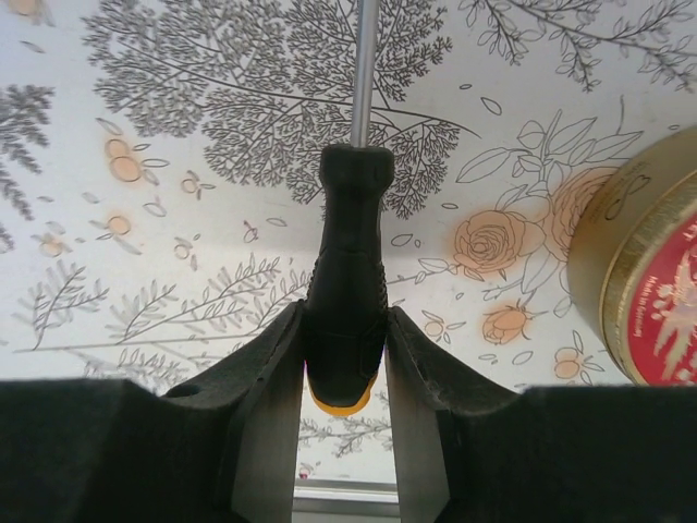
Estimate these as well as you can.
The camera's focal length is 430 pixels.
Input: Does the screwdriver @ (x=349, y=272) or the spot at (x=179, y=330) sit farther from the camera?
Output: the spot at (x=179, y=330)
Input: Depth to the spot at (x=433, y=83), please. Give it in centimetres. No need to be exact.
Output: 14 centimetres
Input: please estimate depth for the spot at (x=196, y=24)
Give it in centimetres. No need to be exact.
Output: 14 centimetres
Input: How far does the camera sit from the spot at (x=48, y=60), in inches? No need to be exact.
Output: 6 inches
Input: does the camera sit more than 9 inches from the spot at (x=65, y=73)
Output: no
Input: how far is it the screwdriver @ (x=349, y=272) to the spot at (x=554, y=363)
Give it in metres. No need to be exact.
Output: 0.12 metres
